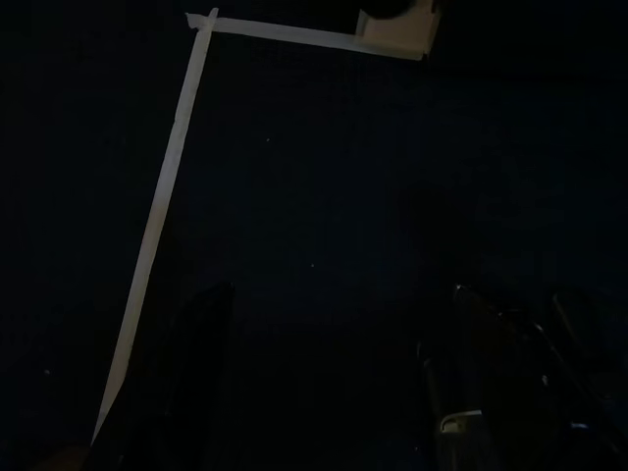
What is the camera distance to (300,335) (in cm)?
67.8

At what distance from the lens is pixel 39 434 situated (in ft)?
2.281

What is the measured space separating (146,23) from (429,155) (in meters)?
0.630

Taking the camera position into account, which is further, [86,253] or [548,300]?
[86,253]

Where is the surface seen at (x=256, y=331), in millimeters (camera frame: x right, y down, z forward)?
(-104, 166, 686)

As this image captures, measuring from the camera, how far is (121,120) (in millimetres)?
780

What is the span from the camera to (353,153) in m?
0.721

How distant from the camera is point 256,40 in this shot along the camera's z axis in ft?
2.550

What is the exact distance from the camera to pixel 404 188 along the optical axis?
703 mm

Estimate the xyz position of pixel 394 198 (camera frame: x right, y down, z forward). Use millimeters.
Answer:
(136, -63, 702)

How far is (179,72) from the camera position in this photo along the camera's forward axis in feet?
2.571

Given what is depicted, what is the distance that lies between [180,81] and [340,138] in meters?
0.337

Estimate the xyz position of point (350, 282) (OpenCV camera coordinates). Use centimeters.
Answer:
(5.7, 8.1, 68.5)

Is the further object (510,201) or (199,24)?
(199,24)

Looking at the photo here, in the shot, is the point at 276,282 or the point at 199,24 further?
the point at 199,24

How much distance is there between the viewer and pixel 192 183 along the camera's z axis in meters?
0.740

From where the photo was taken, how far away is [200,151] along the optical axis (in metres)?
0.749

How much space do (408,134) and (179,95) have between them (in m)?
0.445

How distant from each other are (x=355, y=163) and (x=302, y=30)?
11.31 inches

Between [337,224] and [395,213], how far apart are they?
104mm

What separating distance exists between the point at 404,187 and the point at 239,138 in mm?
316
